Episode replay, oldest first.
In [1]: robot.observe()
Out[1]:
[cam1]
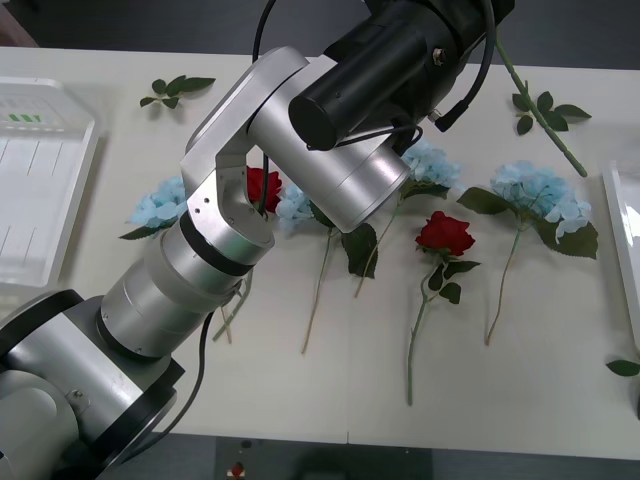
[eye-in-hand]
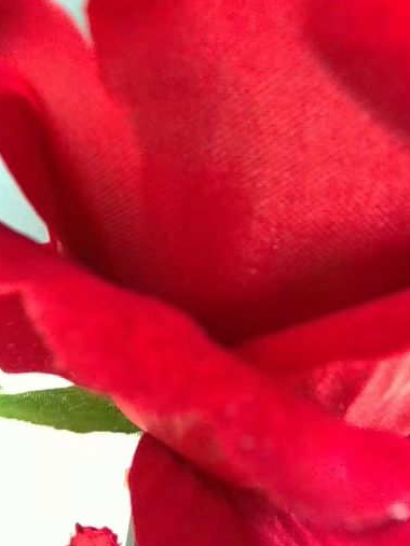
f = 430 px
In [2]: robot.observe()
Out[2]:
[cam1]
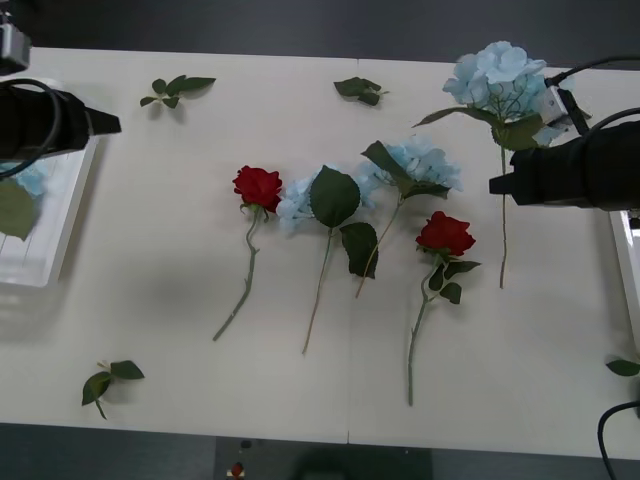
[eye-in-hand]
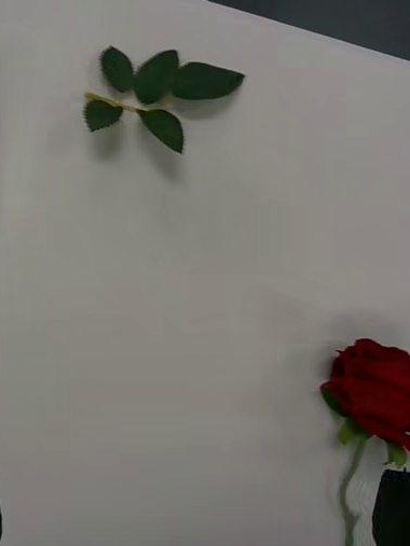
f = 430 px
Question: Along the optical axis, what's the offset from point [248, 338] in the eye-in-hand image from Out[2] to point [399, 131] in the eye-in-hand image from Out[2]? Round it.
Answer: 8 cm

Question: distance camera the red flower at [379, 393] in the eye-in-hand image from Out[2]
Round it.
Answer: 31 cm

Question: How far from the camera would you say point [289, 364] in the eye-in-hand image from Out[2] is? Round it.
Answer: 35 cm

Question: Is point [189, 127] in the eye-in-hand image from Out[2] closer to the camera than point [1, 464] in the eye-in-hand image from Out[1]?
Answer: Yes

